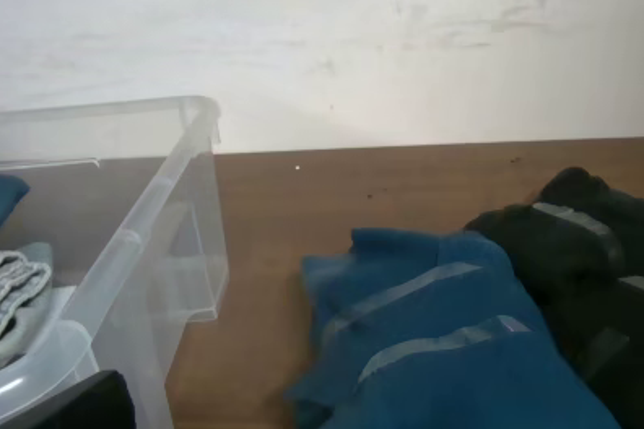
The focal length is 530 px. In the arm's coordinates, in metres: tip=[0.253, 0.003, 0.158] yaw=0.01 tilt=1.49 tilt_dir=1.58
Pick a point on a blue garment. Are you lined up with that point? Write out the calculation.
Blue garment: pixel (449, 413)
Where the gripper would land if lowered straight down: below the image
Gap right in the image ≈ 0.020 m
Gap up in the image ≈ 0.070 m
Image right, in the arm's axes = (cos(yaw), sin(yaw)) = (cos(0.01), sin(0.01)) = (1.000, 0.010)
Image up, in the arm's axes = (-sin(yaw), cos(yaw)) = (-0.010, 1.000)
Move = gap right * image right + gap up * image up = 0.020 * (1.000, 0.010) + 0.070 * (-0.010, 1.000) = (0.019, 0.070) m
New position = tip + move = (0.253, 0.003) + (0.019, 0.070) = (0.272, 0.073) m
Distance to move = sqrt(0.019^2 + 0.070^2) = 0.073 m
Lined up (within 0.02 m)? 0.073 >= 0.02, so no
